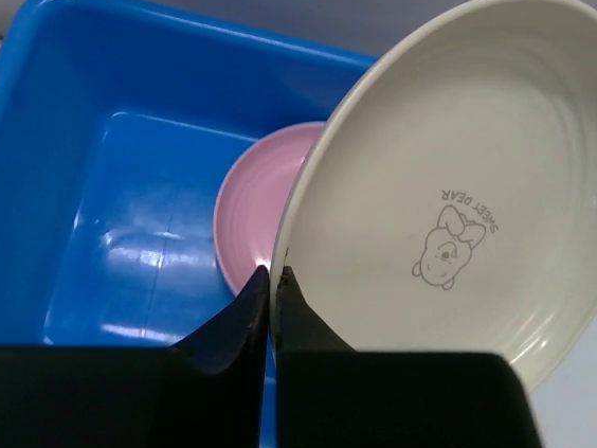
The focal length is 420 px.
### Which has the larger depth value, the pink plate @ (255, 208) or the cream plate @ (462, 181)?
It's the pink plate.

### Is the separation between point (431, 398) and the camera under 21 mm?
No

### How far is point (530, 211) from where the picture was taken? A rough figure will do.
It's roughly 201 mm from the lens.

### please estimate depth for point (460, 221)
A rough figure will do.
Around 186 mm.

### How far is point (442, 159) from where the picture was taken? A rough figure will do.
Roughly 172 mm from the viewpoint.

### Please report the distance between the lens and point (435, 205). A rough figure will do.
It's about 178 mm away.

